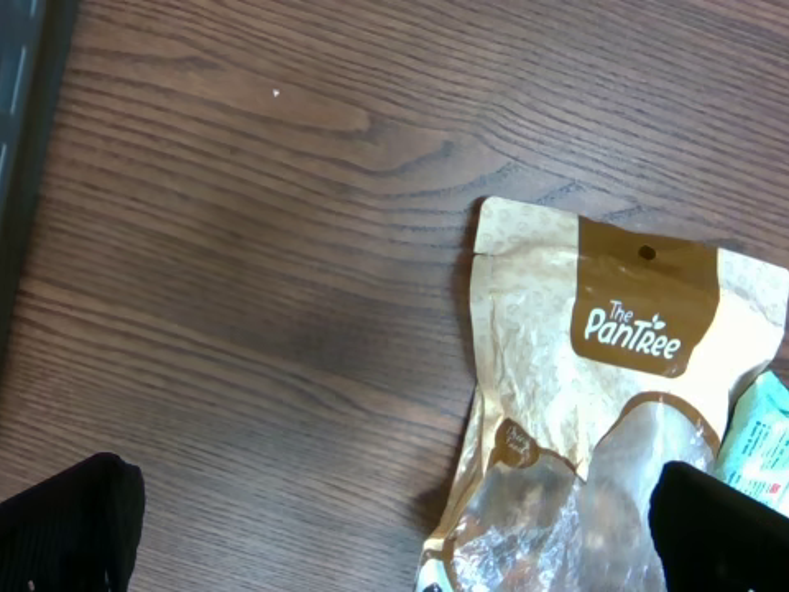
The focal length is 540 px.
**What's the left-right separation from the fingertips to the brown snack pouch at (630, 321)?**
103 millimetres right.

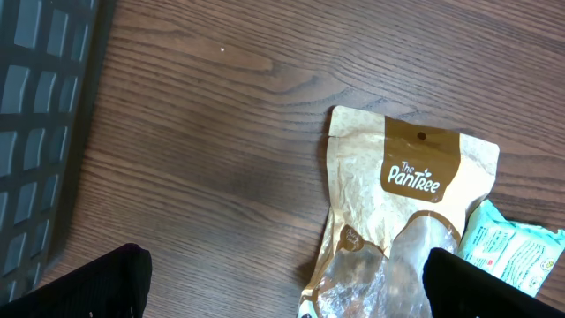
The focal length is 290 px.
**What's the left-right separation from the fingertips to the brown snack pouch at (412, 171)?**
103 millimetres right.

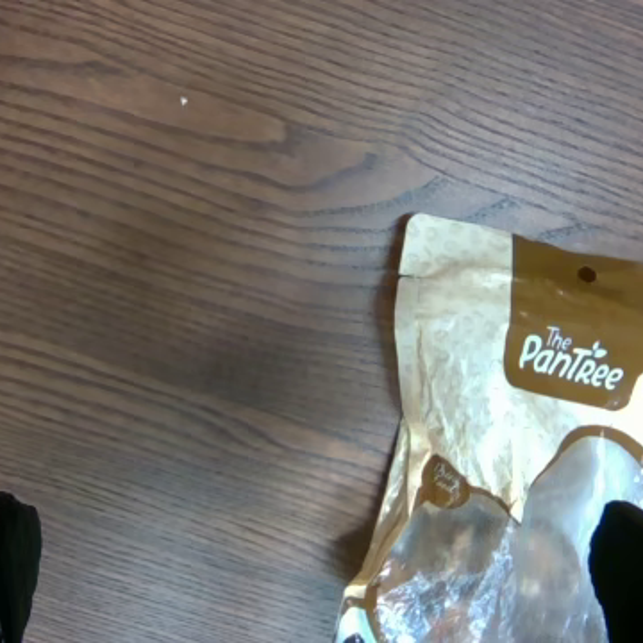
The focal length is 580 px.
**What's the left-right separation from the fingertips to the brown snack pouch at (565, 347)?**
101 millimetres right.

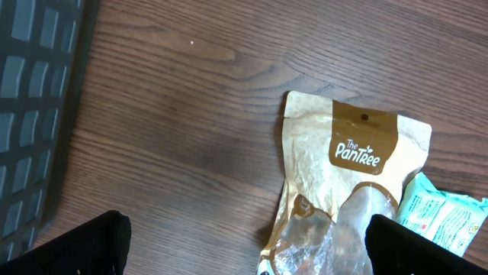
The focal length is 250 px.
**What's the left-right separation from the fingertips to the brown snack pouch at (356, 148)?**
103 millimetres right.

